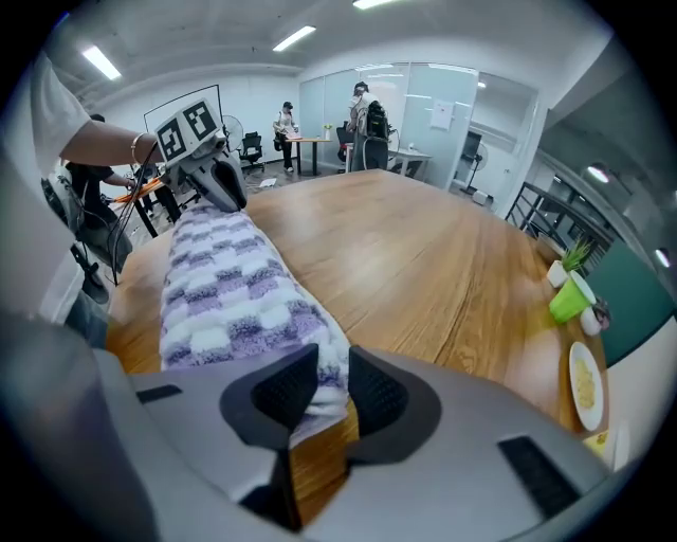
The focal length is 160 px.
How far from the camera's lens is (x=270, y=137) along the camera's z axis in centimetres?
370.4

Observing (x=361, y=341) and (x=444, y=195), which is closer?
(x=361, y=341)

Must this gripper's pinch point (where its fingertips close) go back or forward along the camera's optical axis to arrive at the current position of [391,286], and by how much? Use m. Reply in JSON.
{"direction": "forward", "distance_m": 0.085}

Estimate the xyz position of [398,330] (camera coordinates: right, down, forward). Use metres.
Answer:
(0.064, 0.064, 0.149)

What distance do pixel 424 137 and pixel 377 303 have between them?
11.242 ft

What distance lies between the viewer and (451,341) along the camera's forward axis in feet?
0.440

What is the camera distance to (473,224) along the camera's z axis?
33.1 centimetres

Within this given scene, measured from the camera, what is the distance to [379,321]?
0.158 m

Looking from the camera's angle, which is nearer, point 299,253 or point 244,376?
point 244,376

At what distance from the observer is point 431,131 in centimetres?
200.7

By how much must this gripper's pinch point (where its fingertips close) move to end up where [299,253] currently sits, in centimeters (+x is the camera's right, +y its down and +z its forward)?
(-4.6, -7.3, 12.9)

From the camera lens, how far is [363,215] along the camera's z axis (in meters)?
0.332

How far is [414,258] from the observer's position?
0.231 m

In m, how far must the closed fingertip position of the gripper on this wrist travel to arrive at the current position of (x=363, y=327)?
0.058

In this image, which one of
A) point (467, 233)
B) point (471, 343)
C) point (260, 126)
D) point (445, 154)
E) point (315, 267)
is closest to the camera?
point (471, 343)

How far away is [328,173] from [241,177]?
3.759 metres

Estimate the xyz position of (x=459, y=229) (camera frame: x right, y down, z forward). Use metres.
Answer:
(0.288, -0.088, 0.308)

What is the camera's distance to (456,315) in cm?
15.6

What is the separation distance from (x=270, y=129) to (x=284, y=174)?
192.2cm

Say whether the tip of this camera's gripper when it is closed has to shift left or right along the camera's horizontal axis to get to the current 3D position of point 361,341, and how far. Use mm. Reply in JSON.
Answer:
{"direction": "right", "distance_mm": 32}

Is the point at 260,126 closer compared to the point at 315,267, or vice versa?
the point at 315,267

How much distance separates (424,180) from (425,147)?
0.606 metres

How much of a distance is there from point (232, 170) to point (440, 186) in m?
3.324

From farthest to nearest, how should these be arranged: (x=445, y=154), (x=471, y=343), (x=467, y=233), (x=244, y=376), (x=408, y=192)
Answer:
(x=445, y=154) → (x=408, y=192) → (x=467, y=233) → (x=471, y=343) → (x=244, y=376)

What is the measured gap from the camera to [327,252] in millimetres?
238

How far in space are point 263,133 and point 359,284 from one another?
5.506 m

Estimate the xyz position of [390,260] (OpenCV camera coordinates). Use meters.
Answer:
(0.082, -0.009, 0.227)
